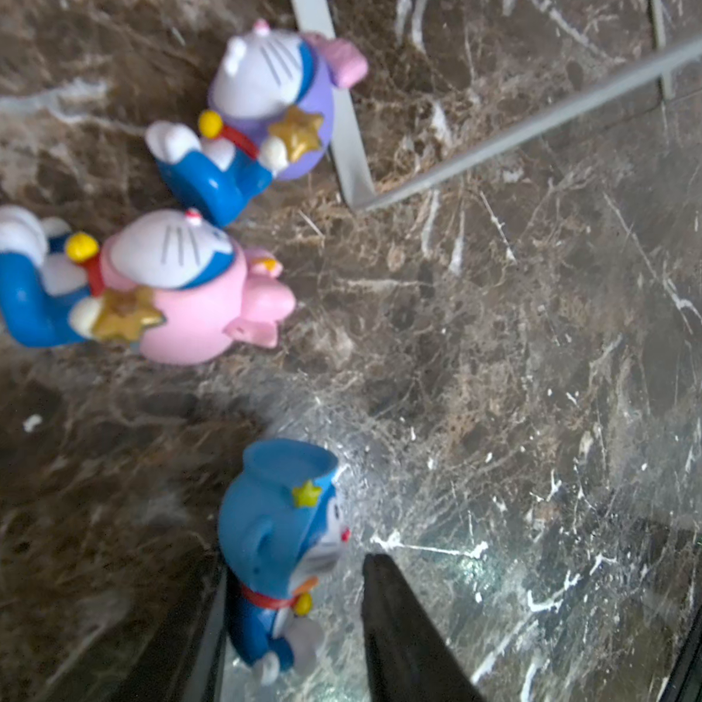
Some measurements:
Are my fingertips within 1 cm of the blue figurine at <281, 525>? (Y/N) N
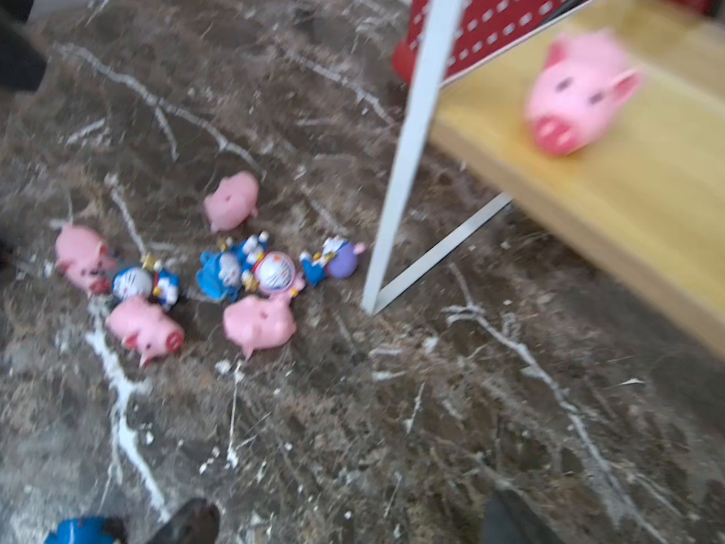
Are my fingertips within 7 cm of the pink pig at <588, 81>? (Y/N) N
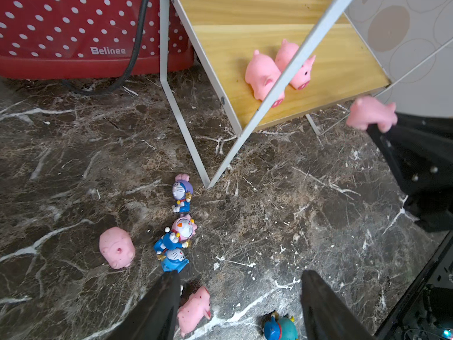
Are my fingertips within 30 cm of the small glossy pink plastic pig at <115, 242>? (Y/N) Y
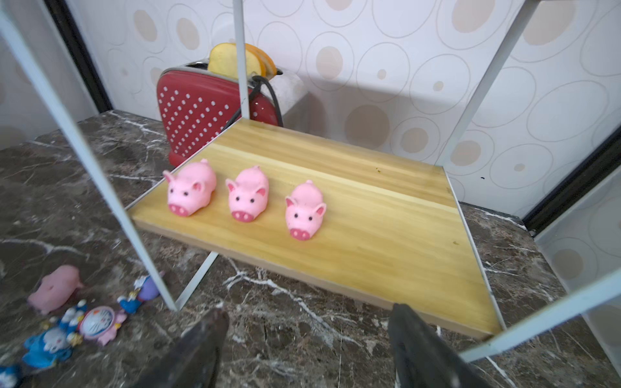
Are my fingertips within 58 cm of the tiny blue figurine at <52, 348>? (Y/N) Y
